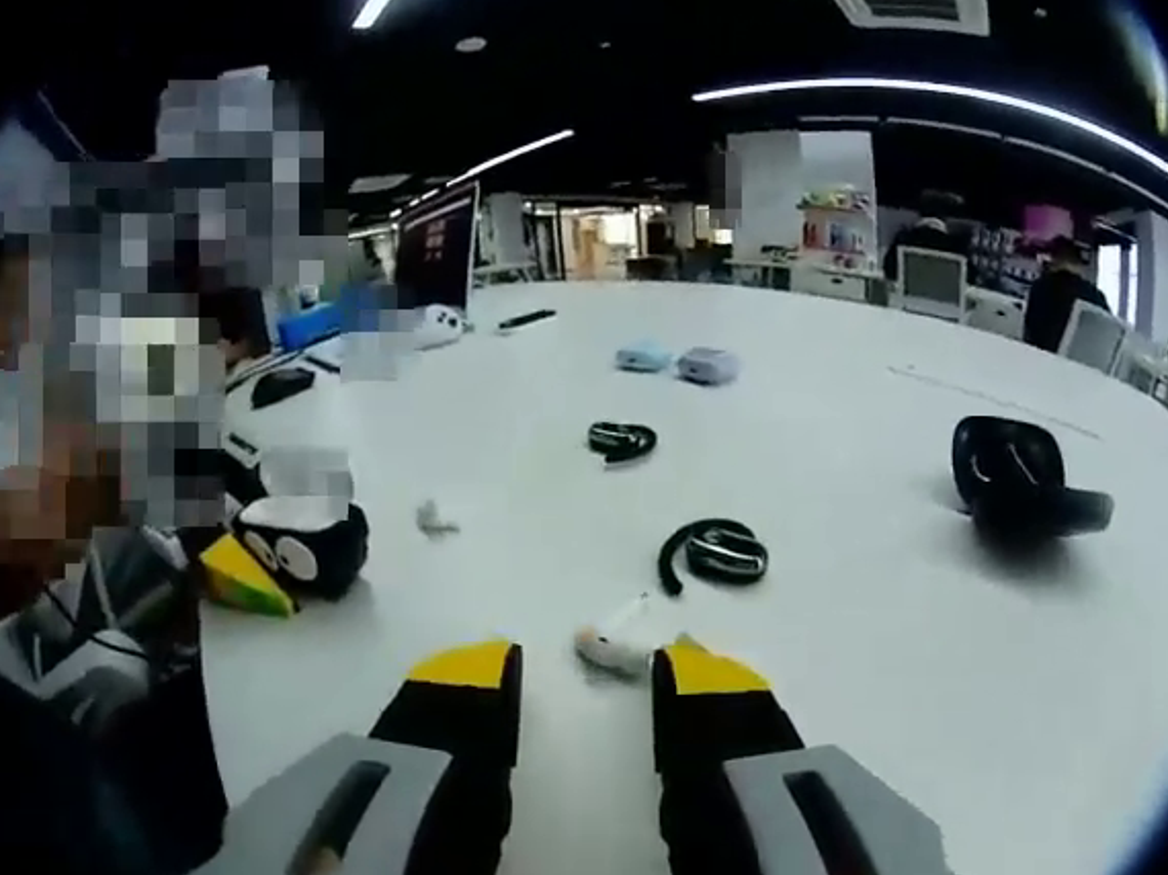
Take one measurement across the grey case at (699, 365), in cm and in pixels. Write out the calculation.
Physical size: about 5.2 cm
Opposite edges: (677, 363), (736, 370)
Apparent size = sqrt((736 - 677)^2 + (370 - 363)^2) = 59 px
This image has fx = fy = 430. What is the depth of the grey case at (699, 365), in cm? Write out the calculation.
Depth = focal length * physical size / apparent size = 430 * 5.2 / 59 = 37.9 cm
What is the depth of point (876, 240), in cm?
279.7
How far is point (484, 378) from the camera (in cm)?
42.7
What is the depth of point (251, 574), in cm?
13.3
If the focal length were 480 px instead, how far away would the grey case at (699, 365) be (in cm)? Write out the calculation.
Depth = focal length * physical size / apparent size = 480 * 5.2 / 59 = 42.3 cm
